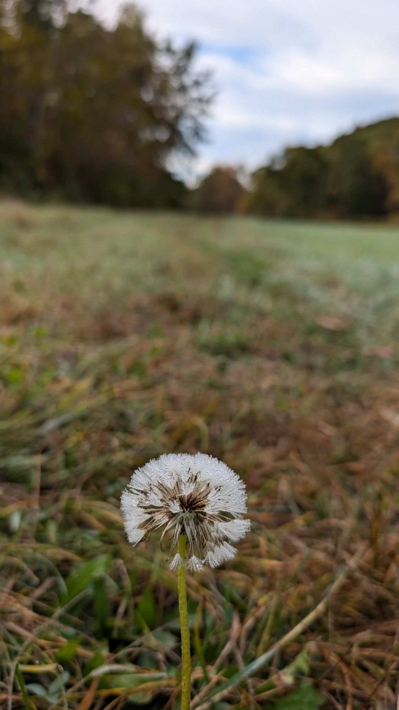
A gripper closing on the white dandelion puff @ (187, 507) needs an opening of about 3.8 centimeters.
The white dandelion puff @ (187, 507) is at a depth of 21.6 centimeters.
